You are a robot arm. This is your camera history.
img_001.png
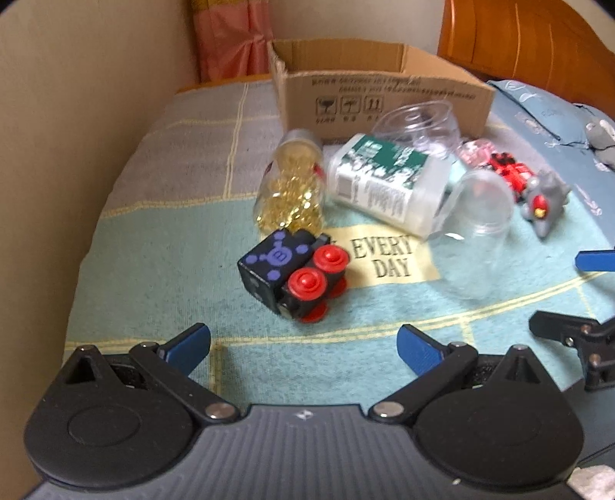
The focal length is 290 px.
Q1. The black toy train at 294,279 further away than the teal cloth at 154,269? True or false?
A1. false

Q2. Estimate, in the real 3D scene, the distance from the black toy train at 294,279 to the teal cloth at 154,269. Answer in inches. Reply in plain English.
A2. Estimated: 4.2 in.

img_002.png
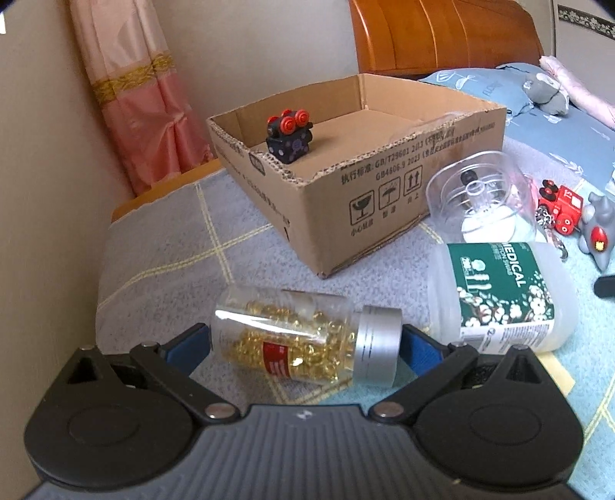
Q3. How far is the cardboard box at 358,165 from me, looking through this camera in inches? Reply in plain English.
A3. Maybe 5.9 in.

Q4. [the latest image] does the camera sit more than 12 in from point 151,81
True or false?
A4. true

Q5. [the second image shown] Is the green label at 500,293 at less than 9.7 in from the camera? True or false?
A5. true

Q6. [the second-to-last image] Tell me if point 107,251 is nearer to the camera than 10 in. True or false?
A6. true

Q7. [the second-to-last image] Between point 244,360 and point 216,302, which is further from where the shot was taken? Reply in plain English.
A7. Looks like point 216,302.

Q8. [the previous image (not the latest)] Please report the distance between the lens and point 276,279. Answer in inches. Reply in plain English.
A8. Looks like 5.7 in.

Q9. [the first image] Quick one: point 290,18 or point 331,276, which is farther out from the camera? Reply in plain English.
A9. Point 290,18 is more distant.

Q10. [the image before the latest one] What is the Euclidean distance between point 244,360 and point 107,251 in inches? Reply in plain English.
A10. Roughly 5.9 in.

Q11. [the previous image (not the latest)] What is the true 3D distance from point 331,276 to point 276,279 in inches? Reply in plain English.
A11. 1.2 in or so.

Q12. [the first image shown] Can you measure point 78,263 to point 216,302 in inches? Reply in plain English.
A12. Approximately 8.6 in.

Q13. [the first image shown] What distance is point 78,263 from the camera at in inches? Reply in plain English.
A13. The depth is 9.9 in.

